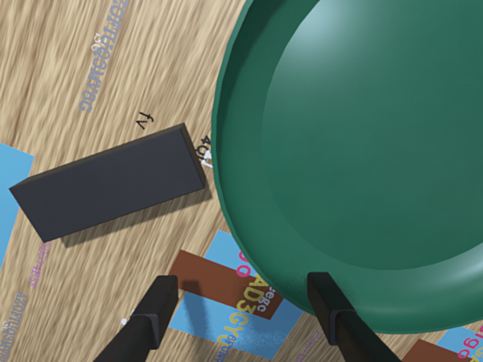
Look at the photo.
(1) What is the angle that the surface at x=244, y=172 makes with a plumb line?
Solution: approximately 59°
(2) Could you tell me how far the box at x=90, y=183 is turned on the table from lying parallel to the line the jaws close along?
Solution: approximately 18°
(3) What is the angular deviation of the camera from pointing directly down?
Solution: approximately 20°
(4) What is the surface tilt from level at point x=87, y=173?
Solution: approximately 0°
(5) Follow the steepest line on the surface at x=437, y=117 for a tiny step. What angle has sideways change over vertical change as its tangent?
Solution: approximately 90°
